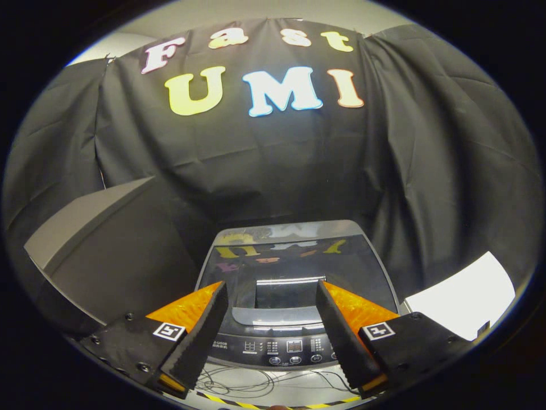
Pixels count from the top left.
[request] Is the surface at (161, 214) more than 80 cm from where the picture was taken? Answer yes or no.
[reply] no
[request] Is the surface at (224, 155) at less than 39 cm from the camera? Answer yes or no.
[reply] no
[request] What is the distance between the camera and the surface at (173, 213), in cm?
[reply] 87.4
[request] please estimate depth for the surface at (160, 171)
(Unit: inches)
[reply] 31.4
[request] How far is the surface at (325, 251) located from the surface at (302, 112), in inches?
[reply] 29.4
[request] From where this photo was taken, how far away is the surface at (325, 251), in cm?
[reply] 36.8
